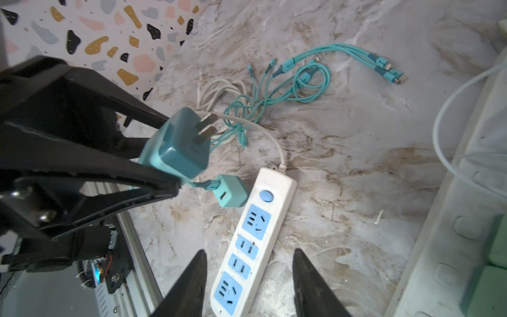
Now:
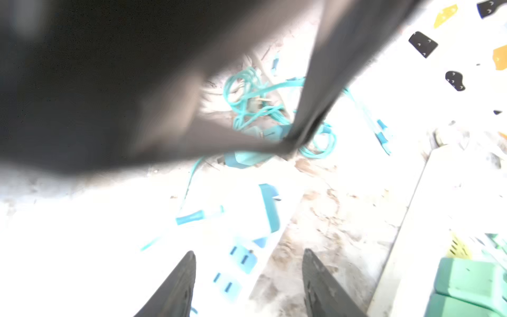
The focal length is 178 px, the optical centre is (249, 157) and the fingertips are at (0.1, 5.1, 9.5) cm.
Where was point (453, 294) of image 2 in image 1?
[494, 261]
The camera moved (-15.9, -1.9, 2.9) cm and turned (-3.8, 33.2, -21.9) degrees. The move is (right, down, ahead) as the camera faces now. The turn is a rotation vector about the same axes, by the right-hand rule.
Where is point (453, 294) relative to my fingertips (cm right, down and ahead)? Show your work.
Same point in image 1: (494, 261)
Lens distortion: small
With the camera's turn undone = (494, 261) rotated by (3.8, -33.2, 21.9) degrees = (285, 252)
Shift in x = 285 − 453 = -168 px
Pixels from centre = 285 − 249 = 36 px
Depth = (focal length × move right − pixels from centre × move ahead) ÷ shift = (178 × (-15.9) − 36 × 2.9) ÷ (-168) = (-2830.2 − 104.4) ÷ (-168) = -2934.6 ÷ (-168) = 17.5 cm
Right of the camera ≈ 20.2 cm
Down from the camera ≈ 12.7 cm
From the fingertips = (right, down, depth) − fingertips = (20.2, 12.7, 17.5) − (0.1, 5.1, 9.5) = (20.1, 7.6, 8.0) cm
Would the fingertips close on that exact spot? no
